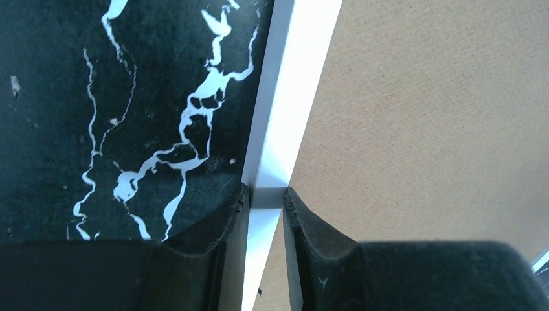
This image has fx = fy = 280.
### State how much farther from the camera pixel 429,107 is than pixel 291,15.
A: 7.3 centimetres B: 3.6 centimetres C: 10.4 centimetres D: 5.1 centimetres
D

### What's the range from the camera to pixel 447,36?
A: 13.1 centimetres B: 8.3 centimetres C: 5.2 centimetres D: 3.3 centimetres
A

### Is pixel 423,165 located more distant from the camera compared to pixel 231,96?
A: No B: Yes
B

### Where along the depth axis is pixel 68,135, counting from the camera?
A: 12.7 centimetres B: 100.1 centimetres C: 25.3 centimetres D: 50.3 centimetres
A

